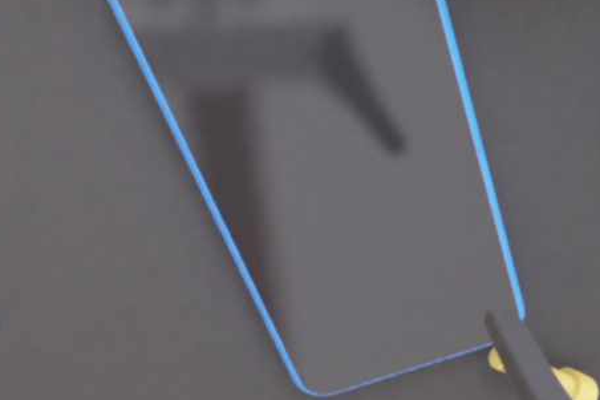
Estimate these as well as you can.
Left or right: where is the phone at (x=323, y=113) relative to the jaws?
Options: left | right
right
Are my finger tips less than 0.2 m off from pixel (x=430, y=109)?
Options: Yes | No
Yes
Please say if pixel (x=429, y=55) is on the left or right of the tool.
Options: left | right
right
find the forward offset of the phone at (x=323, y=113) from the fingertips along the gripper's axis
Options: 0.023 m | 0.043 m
0.043 m
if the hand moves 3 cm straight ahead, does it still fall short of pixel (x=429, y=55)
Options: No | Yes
Yes
